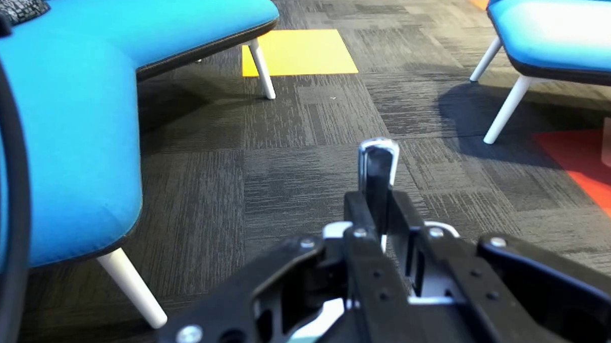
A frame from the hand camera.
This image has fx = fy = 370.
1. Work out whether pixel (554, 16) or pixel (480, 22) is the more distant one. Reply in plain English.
Pixel (480, 22) is the farther one.
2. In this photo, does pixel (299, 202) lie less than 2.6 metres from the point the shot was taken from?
yes
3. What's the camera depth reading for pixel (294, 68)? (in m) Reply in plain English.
Its depth is about 2.05 metres.
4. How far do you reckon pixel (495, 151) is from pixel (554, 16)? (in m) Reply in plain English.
Somewhere around 0.53 metres.
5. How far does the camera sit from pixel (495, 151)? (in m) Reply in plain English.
1.54 metres.
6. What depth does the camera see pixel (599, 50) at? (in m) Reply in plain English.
It's roughly 1.23 metres from the lens.
